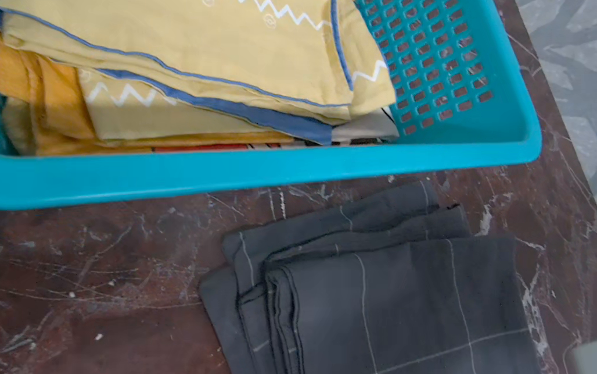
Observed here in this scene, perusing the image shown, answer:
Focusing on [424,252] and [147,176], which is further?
[424,252]

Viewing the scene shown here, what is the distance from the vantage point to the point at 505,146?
26.6 cm

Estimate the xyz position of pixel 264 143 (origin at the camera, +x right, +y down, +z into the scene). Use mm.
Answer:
(-25, -28, 271)

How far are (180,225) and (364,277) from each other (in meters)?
0.134

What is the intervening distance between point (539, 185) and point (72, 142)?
53.6 centimetres

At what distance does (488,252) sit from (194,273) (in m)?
0.273

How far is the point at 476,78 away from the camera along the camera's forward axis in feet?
1.053

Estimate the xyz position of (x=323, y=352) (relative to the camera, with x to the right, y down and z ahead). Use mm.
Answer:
(13, 95, 248)

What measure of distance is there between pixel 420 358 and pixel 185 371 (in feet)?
0.581

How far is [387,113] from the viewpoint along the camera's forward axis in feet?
1.143

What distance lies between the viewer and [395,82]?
1.180 ft

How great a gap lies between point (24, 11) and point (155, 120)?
8.1 cm

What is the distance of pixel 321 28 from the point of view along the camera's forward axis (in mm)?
318

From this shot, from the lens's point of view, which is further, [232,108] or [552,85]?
[552,85]

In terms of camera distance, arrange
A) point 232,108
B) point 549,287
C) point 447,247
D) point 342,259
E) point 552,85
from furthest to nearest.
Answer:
point 552,85, point 549,287, point 447,247, point 342,259, point 232,108

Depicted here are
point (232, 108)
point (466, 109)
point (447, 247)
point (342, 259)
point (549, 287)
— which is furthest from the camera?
point (549, 287)

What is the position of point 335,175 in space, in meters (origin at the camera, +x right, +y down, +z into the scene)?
(0.014, -0.004, 0.167)

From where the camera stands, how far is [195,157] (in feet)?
0.420

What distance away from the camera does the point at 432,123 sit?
0.340 meters

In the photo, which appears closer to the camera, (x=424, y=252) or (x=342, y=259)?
(x=342, y=259)

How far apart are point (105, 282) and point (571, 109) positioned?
0.745 metres

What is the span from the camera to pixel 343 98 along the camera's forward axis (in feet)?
0.974

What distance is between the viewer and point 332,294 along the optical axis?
0.867 feet
